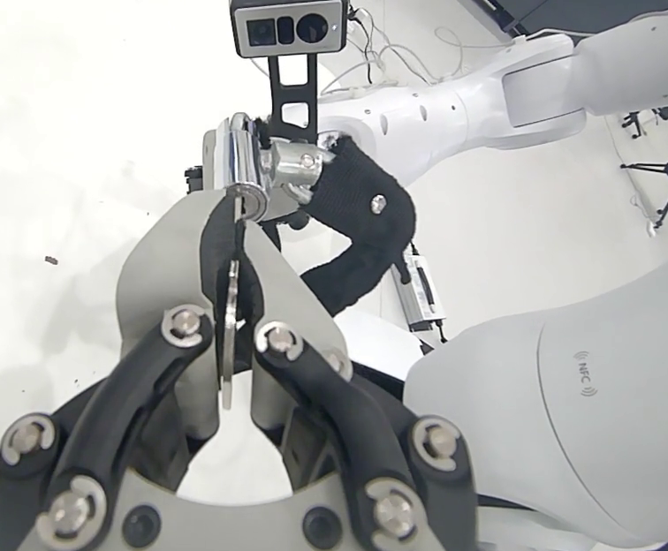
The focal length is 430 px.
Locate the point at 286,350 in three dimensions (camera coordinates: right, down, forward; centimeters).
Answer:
(-1.0, 1.6, 9.1)

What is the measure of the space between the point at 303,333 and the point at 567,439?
1.252 feet

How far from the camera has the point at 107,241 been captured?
34.9 centimetres

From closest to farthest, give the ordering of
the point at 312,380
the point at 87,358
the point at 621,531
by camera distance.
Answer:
the point at 312,380, the point at 87,358, the point at 621,531

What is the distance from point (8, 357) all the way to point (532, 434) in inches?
17.29

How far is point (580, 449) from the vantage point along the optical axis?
396 mm

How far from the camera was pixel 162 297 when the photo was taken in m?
0.101

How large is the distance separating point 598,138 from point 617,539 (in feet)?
16.857

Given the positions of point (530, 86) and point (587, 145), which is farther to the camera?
point (587, 145)

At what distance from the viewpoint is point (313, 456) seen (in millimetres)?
86

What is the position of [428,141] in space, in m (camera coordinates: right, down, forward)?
(0.091, -0.131, 0.429)

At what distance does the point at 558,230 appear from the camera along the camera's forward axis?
3.083 m

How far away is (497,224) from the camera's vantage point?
2.568 m

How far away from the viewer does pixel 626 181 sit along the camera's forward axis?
4575mm

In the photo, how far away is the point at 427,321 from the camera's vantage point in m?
1.574

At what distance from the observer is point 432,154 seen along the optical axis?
0.444 meters

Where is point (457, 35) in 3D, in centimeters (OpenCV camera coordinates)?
(95.5, -183.3, 329.1)

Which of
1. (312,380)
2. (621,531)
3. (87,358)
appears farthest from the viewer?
(621,531)

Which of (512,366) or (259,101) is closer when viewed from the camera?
(512,366)

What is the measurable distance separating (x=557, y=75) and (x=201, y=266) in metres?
0.480

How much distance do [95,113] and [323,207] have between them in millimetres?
354

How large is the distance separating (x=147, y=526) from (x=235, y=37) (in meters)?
0.242

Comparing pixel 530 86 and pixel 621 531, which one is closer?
pixel 621 531
